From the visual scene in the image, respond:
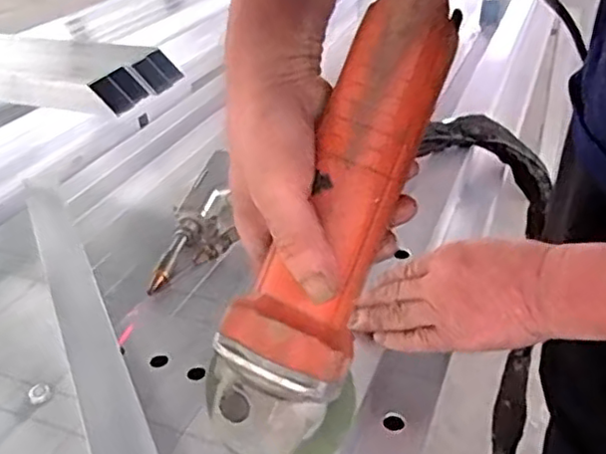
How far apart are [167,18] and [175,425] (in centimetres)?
93.3

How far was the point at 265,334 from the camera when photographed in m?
0.334

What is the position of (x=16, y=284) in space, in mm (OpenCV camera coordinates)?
(-292, 58, 656)

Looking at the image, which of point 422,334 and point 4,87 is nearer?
point 422,334

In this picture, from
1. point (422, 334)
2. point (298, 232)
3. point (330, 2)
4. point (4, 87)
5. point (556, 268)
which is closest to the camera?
point (298, 232)

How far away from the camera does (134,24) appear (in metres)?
1.187

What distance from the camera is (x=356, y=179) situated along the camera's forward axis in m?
0.333

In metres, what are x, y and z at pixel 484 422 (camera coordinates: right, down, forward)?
(0.339, 0.366, 1.248)

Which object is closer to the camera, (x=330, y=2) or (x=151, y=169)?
(x=330, y=2)

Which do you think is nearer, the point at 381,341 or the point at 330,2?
the point at 330,2

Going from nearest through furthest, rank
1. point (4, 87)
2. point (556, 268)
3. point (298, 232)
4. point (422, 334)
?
point (298, 232) < point (556, 268) < point (422, 334) < point (4, 87)

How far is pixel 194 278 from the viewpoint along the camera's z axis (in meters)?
0.647

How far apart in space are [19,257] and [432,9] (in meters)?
0.547

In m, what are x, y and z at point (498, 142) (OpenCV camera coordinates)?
(0.230, -0.100, 0.780)

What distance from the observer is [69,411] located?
1.675ft

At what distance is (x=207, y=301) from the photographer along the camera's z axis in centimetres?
61.8

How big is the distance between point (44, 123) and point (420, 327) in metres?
0.652

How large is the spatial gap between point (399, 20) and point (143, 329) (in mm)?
377

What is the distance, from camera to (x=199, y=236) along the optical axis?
69.3 cm

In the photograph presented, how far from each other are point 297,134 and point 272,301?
8.8cm

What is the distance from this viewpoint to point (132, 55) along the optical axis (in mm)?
883

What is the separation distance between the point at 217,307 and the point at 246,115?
0.301 m

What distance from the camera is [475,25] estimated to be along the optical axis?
1.452m
